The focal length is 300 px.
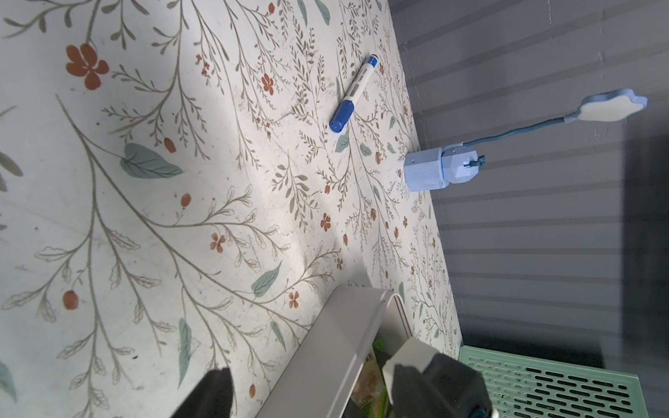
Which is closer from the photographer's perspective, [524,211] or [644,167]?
[644,167]

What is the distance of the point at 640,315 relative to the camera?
56.2 centimetres

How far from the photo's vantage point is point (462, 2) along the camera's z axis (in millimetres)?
473

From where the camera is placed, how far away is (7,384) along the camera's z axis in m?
0.102

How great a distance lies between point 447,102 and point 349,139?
283mm

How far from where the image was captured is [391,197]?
0.433m

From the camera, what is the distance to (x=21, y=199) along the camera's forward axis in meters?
0.110

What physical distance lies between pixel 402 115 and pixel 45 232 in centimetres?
46.4

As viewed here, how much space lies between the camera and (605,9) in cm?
41.9

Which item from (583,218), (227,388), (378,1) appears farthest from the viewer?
(583,218)

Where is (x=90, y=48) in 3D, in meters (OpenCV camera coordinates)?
(-0.119, -0.073, 0.135)

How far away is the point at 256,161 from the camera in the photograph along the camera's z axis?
0.727 ft

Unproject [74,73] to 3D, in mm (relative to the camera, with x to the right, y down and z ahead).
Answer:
(-122, -59, 129)

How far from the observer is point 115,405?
13.2cm

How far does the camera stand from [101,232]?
133 millimetres

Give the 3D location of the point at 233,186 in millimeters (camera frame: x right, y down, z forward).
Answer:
(-71, -14, 201)

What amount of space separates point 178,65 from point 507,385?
2.373 feet

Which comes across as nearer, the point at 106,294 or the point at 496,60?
the point at 106,294

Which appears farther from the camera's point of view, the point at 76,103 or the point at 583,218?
the point at 583,218

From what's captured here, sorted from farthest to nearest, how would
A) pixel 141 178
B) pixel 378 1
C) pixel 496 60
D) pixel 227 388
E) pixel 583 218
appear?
pixel 583 218, pixel 496 60, pixel 378 1, pixel 141 178, pixel 227 388

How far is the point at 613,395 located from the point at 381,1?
0.705 m

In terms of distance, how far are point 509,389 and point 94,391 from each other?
2.258 ft

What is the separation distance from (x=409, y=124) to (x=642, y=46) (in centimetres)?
29.0
